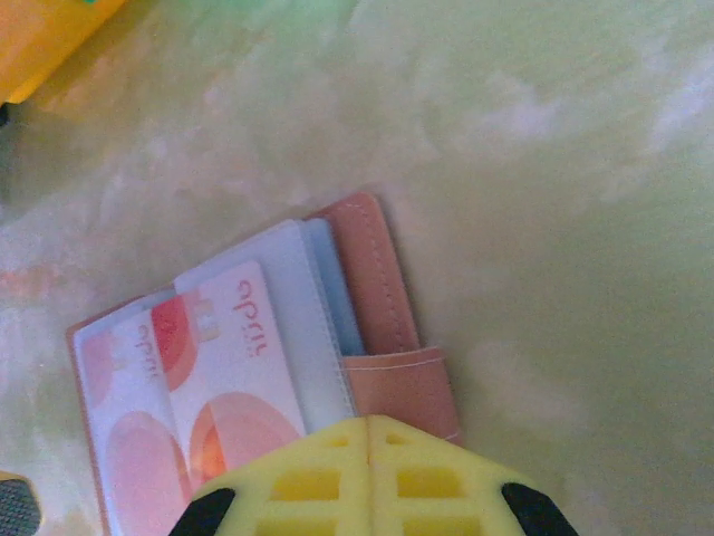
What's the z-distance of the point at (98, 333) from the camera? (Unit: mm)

163 mm

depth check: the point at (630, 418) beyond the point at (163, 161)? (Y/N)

N

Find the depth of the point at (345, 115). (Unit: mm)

114 mm

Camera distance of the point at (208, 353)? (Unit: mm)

123 mm

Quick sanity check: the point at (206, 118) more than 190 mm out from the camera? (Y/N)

N

